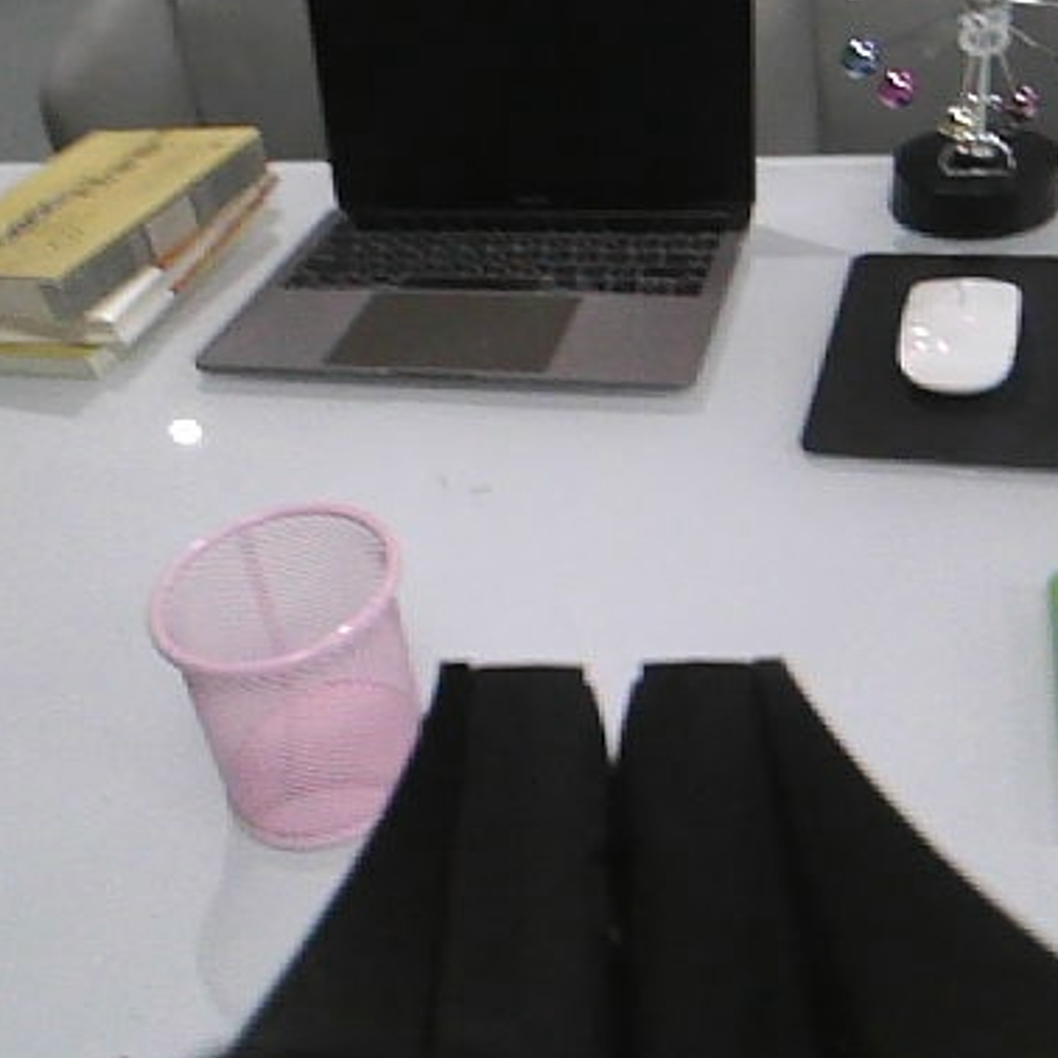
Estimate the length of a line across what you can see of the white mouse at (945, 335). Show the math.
True span ≈ 5.8 cm
Endpoints: (899, 335), (1017, 335)
Apparent span = 1017 - 899 = 118 px
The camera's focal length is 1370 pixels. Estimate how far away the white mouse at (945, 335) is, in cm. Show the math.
Depth = focal length · true span / apparent span = 1370 · 5.8 / 118 = 67.3 cm
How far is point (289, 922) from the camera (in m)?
0.495
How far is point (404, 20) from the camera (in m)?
0.897
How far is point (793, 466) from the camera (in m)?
0.677
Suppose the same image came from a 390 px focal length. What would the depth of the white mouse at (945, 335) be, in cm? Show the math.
Depth = focal length · true span / apparent span = 390 · 5.8 / 118 = 19.2 cm
